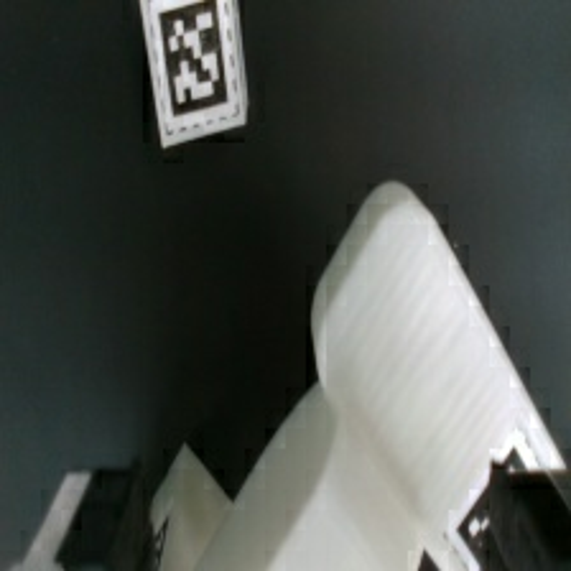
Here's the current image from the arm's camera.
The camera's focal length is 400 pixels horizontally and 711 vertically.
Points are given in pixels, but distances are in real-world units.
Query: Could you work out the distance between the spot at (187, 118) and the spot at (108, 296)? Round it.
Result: The distance from the spot at (187, 118) to the spot at (108, 296) is 7 centimeters.
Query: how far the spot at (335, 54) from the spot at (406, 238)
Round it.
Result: The direct distance between the spot at (335, 54) and the spot at (406, 238) works out to 9 centimeters.
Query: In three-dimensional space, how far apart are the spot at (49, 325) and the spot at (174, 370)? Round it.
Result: Straight-line distance, the spot at (49, 325) to the spot at (174, 370): 6 centimeters.
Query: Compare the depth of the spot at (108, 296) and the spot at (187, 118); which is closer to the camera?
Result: Looking at the spot at (108, 296) and the spot at (187, 118), the camera sits closer to the spot at (187, 118).
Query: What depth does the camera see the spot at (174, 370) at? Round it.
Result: Seen from the camera, the spot at (174, 370) lies at a depth of 19 centimeters.
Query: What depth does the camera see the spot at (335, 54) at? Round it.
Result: The spot at (335, 54) appears at a camera distance of 17 centimeters.
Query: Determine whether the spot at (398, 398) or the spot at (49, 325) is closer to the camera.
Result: Looking at the spot at (398, 398) and the spot at (49, 325), the camera sits closer to the spot at (398, 398).
